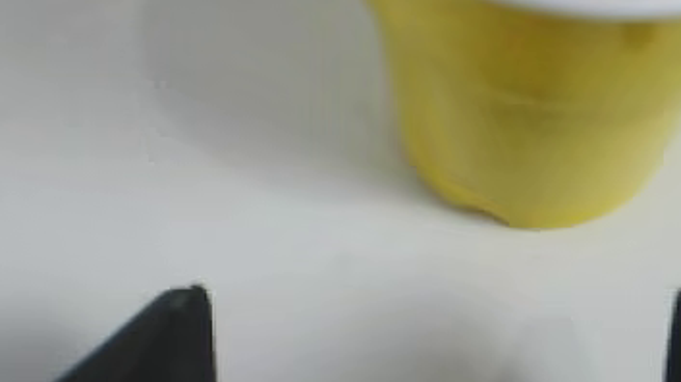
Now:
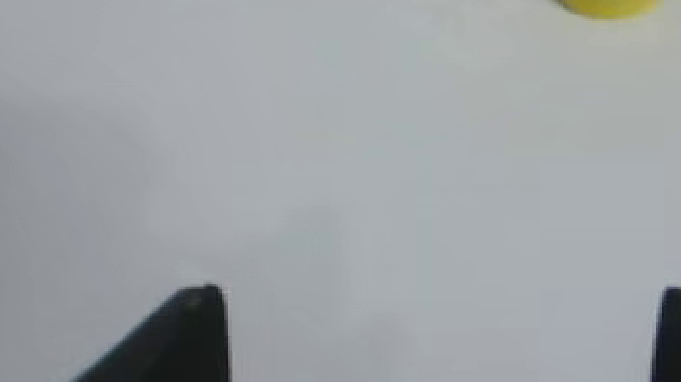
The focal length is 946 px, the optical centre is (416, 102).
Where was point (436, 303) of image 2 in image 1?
out of view
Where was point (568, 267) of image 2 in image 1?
out of view
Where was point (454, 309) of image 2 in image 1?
out of view
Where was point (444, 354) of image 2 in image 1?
out of view
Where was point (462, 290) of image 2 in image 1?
out of view
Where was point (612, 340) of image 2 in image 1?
out of view
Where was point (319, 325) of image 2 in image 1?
out of view
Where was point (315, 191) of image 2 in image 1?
out of view
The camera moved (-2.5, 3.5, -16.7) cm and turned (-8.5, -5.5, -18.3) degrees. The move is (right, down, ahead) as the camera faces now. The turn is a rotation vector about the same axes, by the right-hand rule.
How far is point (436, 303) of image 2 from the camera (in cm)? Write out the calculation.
Match in image 1: out of view, so can't triangulate
Estimated depth ≈ 28.0 cm
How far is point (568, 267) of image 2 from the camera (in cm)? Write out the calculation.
Match in image 1: out of view, so can't triangulate
Estimated depth ≈ 28.5 cm
